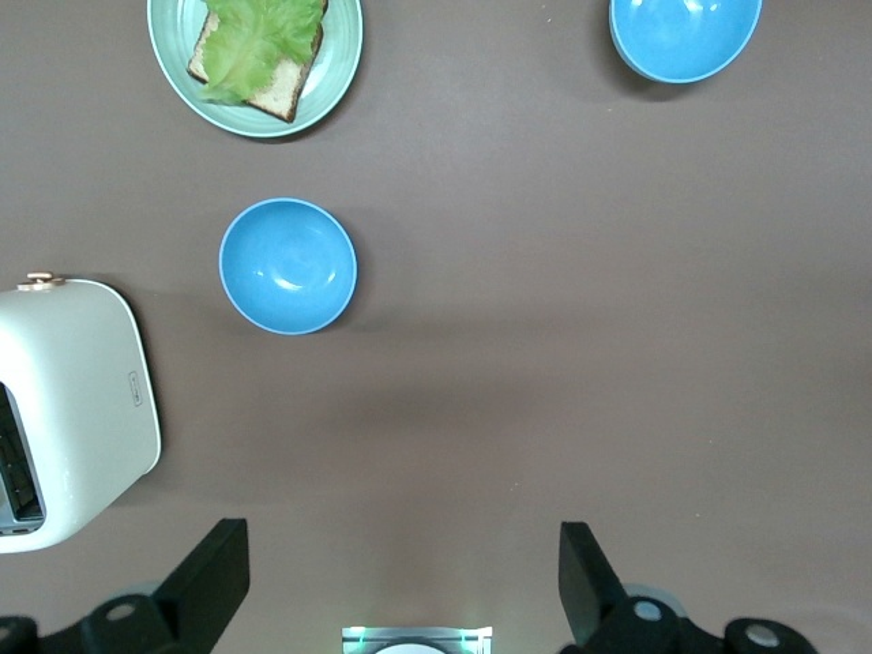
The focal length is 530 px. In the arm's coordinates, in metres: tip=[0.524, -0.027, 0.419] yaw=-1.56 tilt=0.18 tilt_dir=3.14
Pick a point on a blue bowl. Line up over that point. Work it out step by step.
Blue bowl: at (286, 259)
Spot straight below the gripper: (431, 284)
Offset right in the picture ≈ -0.152 m
Offset up in the picture ≈ 0.032 m
Picture right, in the arm's axes = (cos(yaw), sin(yaw)) = (cos(-1.56), sin(-1.56)) = (0.011, -1.000)
Picture up, in the arm's axes = (-sin(yaw), cos(yaw)) = (1.000, 0.011)
Move = offset right × picture right + offset up × picture up = -0.152 × (0.011, -1.000) + 0.032 × (1.000, 0.011) = (0.030, 0.152) m
New position = tip + move = (0.524, -0.027) + (0.030, 0.152) = (0.554, 0.125) m
Distance to move = √(0.030² + 0.152²) = 0.155 m
Lined up already (within 0.02 m)? 0.155 ≥ 0.02, so no
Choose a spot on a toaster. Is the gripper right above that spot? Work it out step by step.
Toaster: at (79, 429)
Spot straight below the gripper: (431, 284)
Offset right in the picture ≈ -0.312 m
Offset up in the picture ≈ -0.099 m
Picture right, in the arm's axes = (cos(yaw), sin(yaw)) = (cos(-1.56), sin(-1.56)) = (0.011, -1.000)
Picture up, in the arm's axes = (-sin(yaw), cos(yaw)) = (1.000, 0.011)
Move = offset right × picture right + offset up × picture up = -0.312 × (0.011, -1.000) + (-0.099) × (1.000, 0.011) = (-0.102, 0.311) m
New position = tip + move = (0.524, -0.027) + (-0.102, 0.311) = (0.422, 0.284) m
Distance to move = √((-0.102)² + 0.311²) = 0.327 m
Lined up (within 0.02 m)? 0.327 ≥ 0.02, so no
